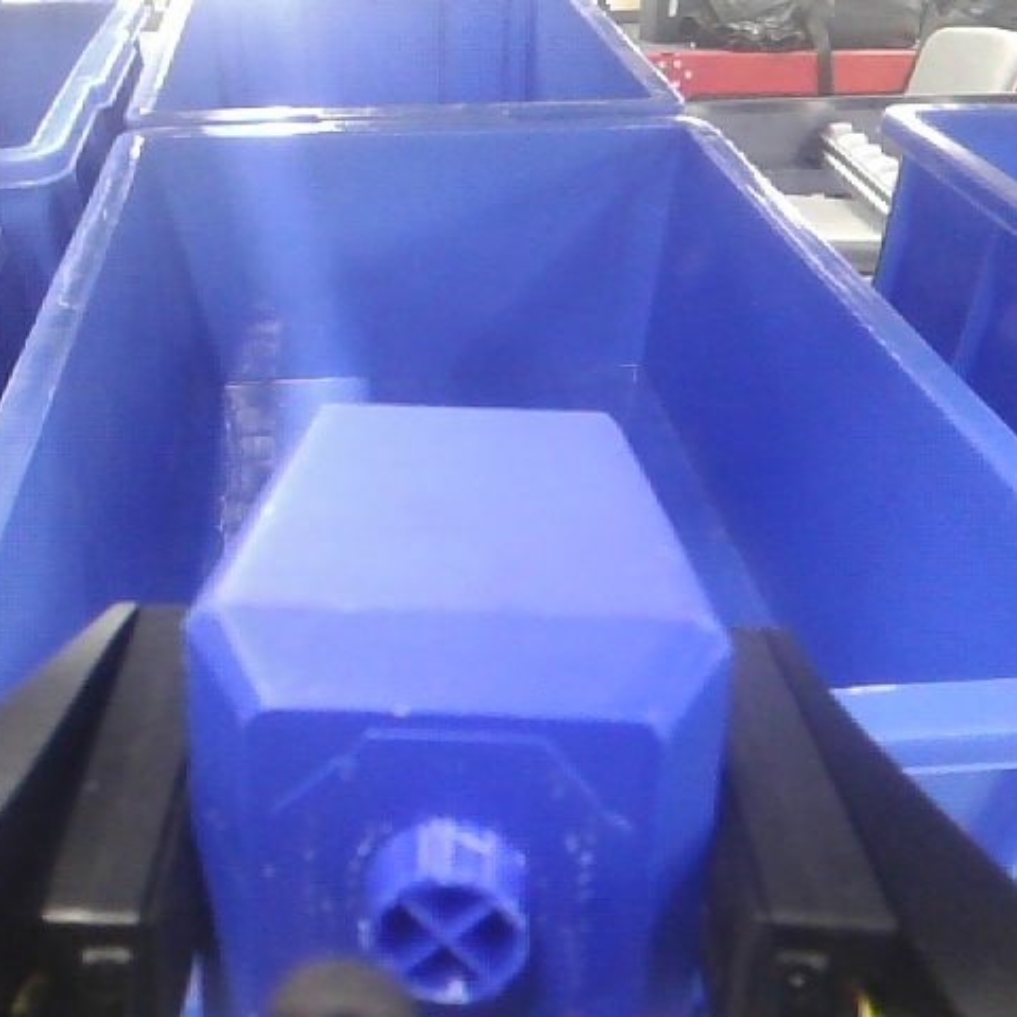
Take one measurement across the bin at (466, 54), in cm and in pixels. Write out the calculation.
Actual size ~ 33.4 cm
Edge pixels: (151, 63), (636, 50)
Size in pixels = sqrt((636 - 151)**2 + (63 - 50)**2) = 485 px
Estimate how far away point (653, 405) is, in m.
0.672
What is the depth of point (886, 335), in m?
0.421
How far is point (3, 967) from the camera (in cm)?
7.4
